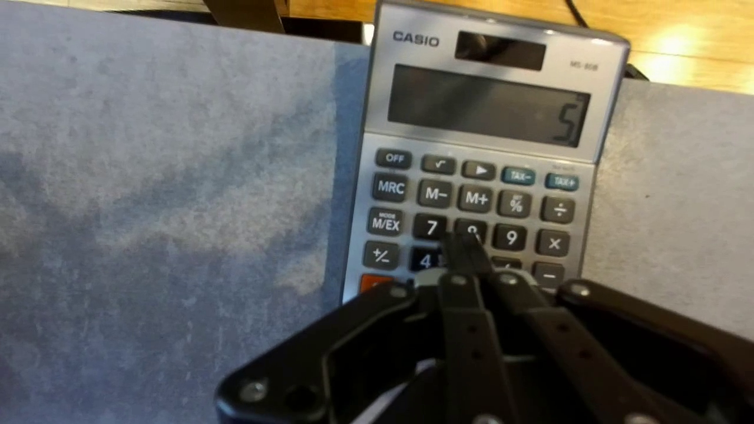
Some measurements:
If this photo were printed as a transparency, would the grey Casio calculator appear on the left or right when viewed face-down? Left.
Compared with panning right, does panning the camera left carry less or more chance of the grey key at pixel x=554, y=240 blocking the middle of the view? Less.
If you slide a card upward over the picture from the bottom, which of the grey Casio calculator or the grey key at pixel x=554, y=240 disappears sooner? The grey key.
